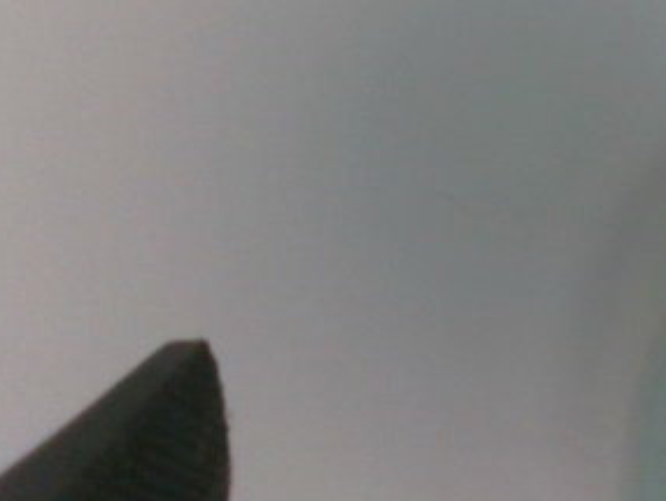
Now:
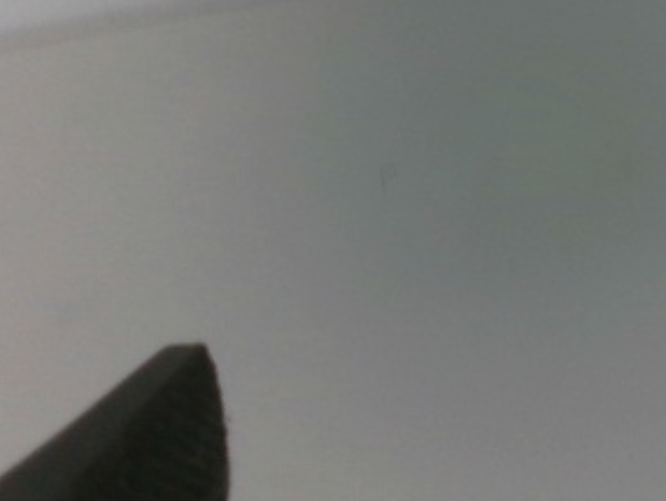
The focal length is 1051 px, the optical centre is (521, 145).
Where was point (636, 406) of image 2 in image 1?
[235, 146]
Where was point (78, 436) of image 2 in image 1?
on the gripper
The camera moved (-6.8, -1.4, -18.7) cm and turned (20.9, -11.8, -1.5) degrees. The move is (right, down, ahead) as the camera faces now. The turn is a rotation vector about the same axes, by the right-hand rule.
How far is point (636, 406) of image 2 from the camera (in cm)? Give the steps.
Match in image 1: (235, 146)
Lens distortion: small
With the camera's turn undone = (235, 146) rotated by (-20.9, 11.8, 1.5) degrees = (444, 536)
Parallax in x = 444 - 636 = -192 px
Pixels from centre = 444 - 521 = -77 px
Depth = (focal length · move right - pixels from centre · move ahead) / parallax = (1051 · (-6.8) - (-77) · (-18.7)) / (-192) = (-7146.8 - 1439.9) / (-192) = -8586.7 / (-192) = 44.7 cm
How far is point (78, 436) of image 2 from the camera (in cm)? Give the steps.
Match in image 1: it moves with the camera, so can't triangulate
Depth ≈ 9.4 cm
